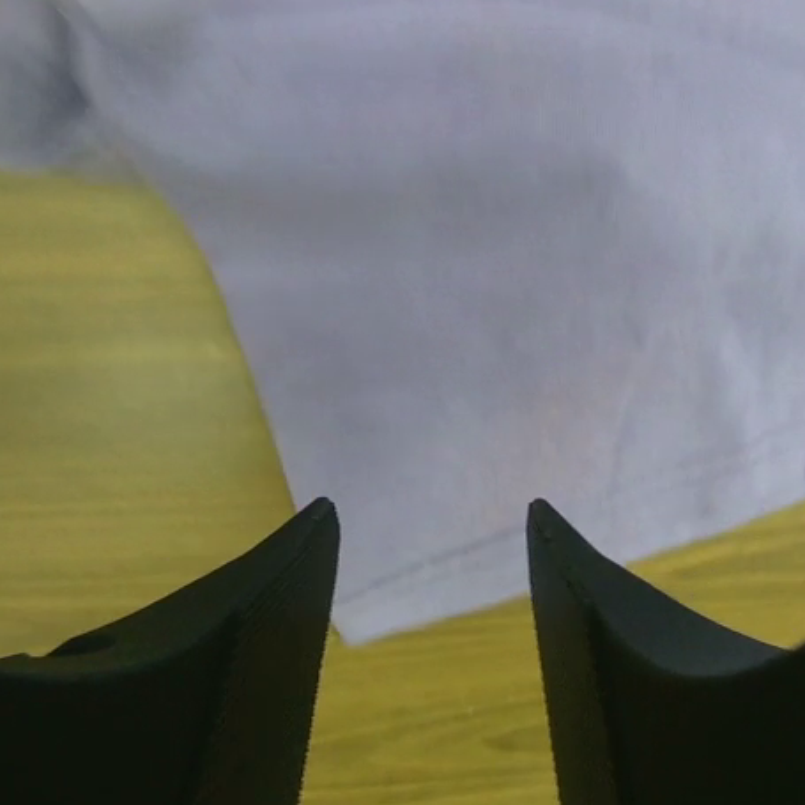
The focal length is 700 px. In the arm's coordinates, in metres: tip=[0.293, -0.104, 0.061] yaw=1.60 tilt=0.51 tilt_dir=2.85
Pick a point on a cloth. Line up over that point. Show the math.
Cloth: at (600, 255)
Going straight down, the gripper lands at: (404, 426)
Offset right in the image ≈ 0.054 m
Offset up in the image ≈ 0.045 m
Image right, in the arm's axes = (cos(yaw), sin(yaw)) = (cos(1.60), sin(1.60)) = (-0.029, 1.000)
Image up, in the arm's axes = (-sin(yaw), cos(yaw)) = (-1.000, -0.029)
Move = offset right × image right + offset up × image up = 0.054 × (-0.029, 1.000) + 0.045 × (-1.000, -0.029) = (-0.047, 0.053) m
New position = tip + move = (0.293, -0.104) + (-0.047, 0.053) = (0.246, -0.051) m
Length of the move = √((-0.047)² + 0.053²) = 0.071 m
Lined up before moving (within 0.02 m)? 0.071 ≥ 0.02, so no
